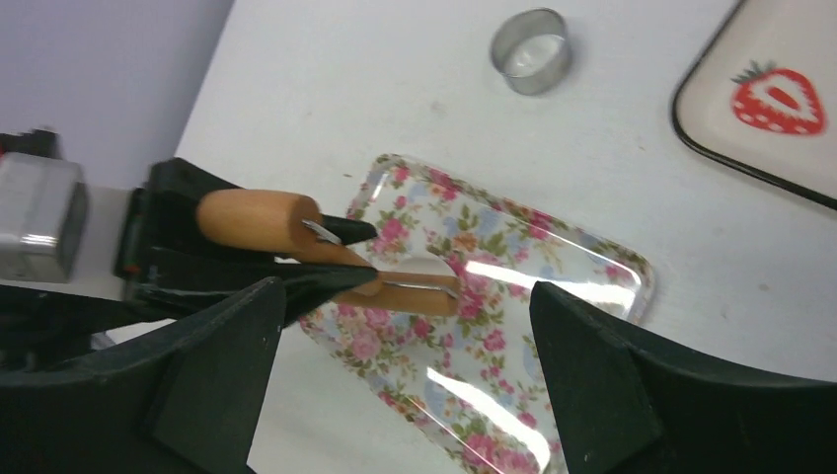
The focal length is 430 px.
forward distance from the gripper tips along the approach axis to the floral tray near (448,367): 2.8 inches
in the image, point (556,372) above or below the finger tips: Below
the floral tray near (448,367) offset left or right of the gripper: Right by 1.3 inches
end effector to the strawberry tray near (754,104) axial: 7.6 inches
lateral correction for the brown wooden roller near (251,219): Left
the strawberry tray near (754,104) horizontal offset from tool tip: Right by 10.0 inches
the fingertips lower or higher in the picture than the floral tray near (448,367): Higher
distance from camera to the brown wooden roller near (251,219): 7.9 inches
